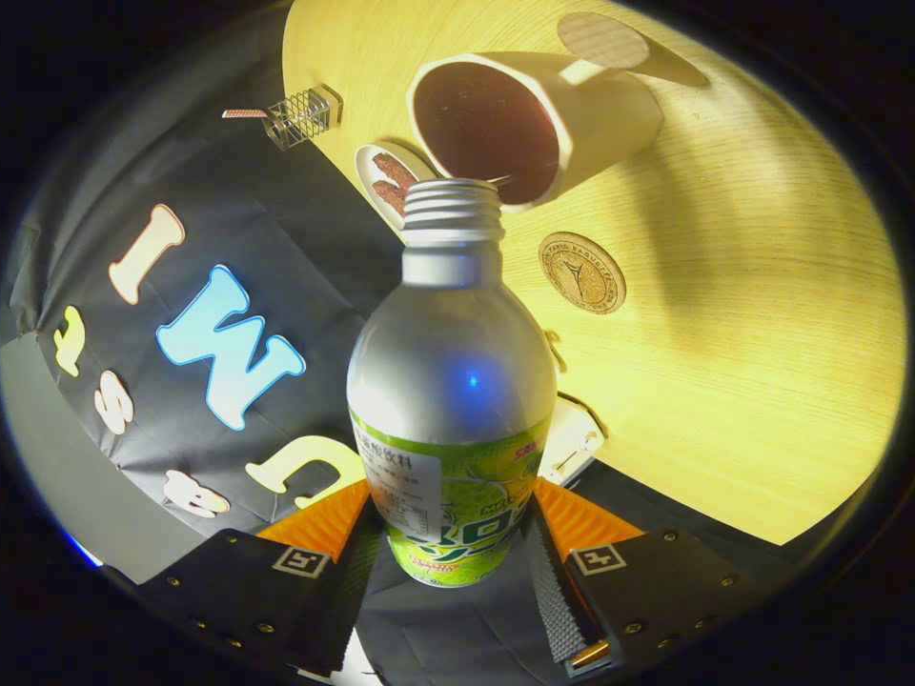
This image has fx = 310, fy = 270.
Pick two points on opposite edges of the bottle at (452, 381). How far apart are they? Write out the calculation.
True size ≈ 6.0 cm
Opposite edges: (352, 355), (554, 409)
Size in pixels = √((554 - 352)² + (409 - 355)²) = 209 px
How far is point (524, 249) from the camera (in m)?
0.305
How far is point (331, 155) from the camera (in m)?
0.459
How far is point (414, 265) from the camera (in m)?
0.080
